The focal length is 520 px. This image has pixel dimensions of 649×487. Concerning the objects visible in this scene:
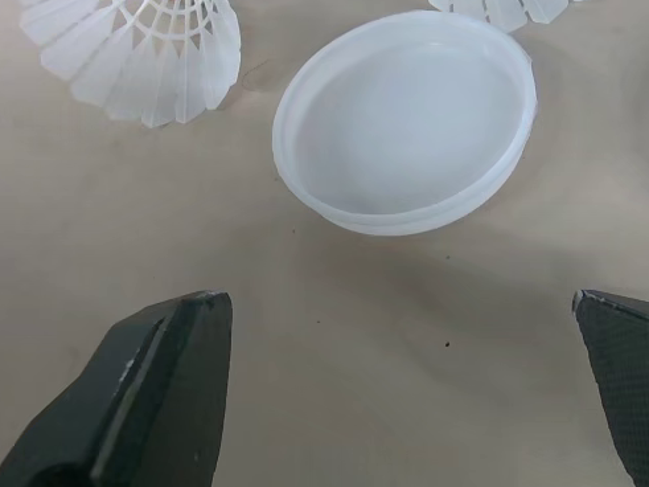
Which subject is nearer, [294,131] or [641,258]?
[641,258]

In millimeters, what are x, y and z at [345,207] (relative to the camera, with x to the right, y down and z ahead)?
(5, -9, 127)

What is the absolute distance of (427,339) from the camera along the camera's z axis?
0.365ft

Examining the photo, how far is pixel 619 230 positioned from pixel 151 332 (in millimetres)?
99

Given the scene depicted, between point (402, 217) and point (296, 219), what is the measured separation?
0.033 m

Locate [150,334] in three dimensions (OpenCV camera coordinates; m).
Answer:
(-0.024, 0.013, 0.072)

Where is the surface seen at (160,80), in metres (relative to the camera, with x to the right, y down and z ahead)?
(-0.052, -0.052, 0.170)

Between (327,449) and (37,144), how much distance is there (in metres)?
0.149

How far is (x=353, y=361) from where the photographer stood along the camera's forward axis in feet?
0.373

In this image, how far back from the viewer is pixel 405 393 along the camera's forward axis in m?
0.107

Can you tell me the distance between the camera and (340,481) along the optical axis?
101 millimetres

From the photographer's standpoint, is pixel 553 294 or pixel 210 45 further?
pixel 210 45

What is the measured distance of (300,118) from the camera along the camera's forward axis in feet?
0.475

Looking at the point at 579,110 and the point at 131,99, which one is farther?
the point at 131,99

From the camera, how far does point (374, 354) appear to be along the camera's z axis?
113 mm

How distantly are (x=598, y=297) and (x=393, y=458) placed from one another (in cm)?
5.0

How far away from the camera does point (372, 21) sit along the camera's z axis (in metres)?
0.153

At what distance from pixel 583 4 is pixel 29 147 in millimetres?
183

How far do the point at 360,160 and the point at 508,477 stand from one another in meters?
0.081

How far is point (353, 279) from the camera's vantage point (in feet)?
0.407

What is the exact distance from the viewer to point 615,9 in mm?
138
